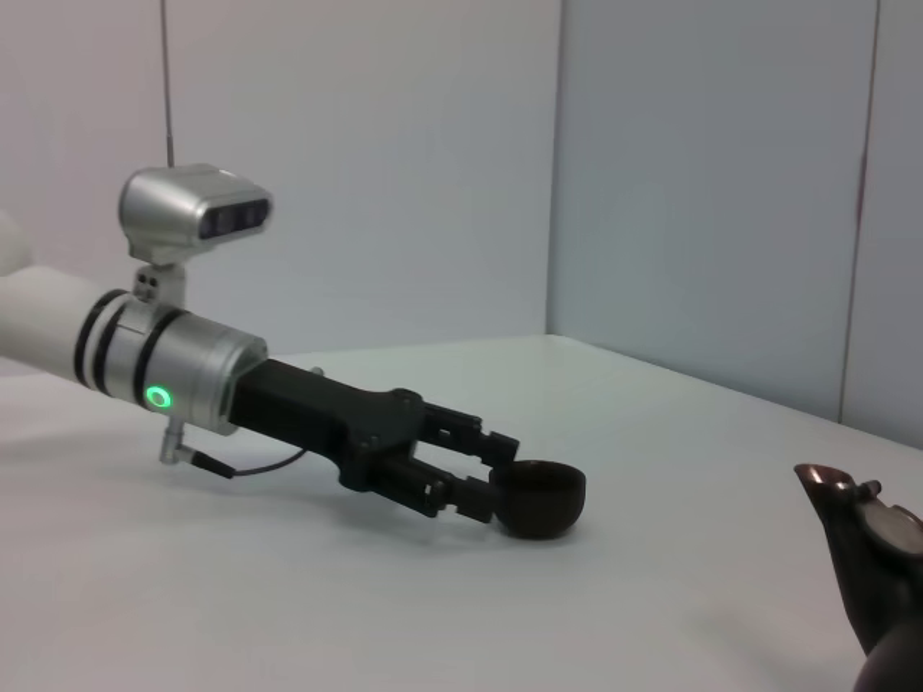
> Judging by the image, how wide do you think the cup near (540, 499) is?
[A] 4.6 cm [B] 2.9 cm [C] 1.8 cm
A
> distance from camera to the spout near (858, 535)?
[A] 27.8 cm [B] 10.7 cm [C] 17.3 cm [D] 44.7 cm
A
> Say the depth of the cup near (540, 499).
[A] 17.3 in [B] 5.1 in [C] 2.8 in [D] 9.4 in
A
